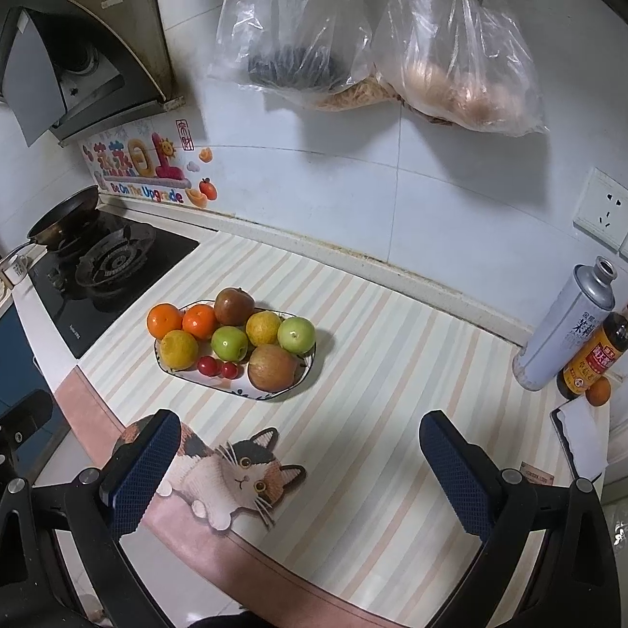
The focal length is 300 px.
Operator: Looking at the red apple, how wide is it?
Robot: Best guess: 0.068 meters.
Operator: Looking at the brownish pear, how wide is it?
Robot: Best guess: 0.066 meters.
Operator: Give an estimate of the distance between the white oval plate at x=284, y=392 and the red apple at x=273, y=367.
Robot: I get 0.066 meters.
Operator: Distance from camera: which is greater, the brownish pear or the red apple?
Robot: The brownish pear sits farther back.
